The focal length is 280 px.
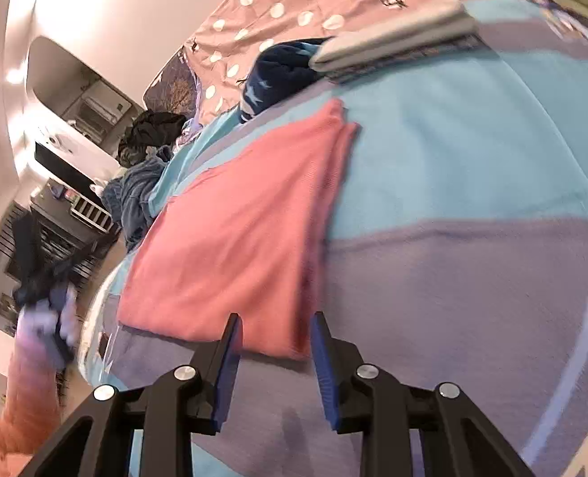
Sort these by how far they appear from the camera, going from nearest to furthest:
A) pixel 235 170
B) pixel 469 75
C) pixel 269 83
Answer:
1. pixel 469 75
2. pixel 235 170
3. pixel 269 83

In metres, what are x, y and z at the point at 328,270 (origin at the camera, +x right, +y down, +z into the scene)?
(0.024, 0.022, 0.192)

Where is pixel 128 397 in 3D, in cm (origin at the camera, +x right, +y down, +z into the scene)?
(-5.3, 5.1, 6.6)

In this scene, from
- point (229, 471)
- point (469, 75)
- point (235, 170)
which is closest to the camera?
point (229, 471)

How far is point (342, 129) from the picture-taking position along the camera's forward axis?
10.27 inches

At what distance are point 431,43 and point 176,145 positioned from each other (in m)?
1.23

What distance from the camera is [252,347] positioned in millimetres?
182

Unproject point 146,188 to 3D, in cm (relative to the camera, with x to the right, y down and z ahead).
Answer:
(-60.9, -21.7, 101.9)

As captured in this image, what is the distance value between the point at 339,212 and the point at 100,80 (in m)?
4.39

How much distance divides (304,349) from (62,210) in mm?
4777

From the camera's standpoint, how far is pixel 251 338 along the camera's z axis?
18.3cm

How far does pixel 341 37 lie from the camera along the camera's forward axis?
1.031 ft

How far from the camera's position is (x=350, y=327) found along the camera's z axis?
157 millimetres

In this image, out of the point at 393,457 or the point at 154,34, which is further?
the point at 154,34

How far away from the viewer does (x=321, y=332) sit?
0.11 m

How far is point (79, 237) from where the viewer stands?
3.43 meters

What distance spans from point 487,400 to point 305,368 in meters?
0.11

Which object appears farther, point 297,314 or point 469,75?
point 469,75

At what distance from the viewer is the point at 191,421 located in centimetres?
6.3

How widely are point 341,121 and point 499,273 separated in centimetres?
21.6

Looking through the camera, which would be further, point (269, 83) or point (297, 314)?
point (269, 83)

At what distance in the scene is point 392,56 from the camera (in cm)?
28.4

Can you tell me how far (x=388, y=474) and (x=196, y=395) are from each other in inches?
2.36
